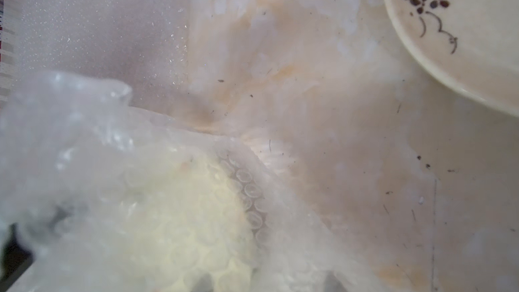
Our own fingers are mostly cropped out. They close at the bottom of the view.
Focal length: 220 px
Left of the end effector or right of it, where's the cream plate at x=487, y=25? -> Right
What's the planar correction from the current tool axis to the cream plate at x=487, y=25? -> 0.107m right, 0.095m up
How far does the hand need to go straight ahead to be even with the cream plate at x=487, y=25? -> 0.062m
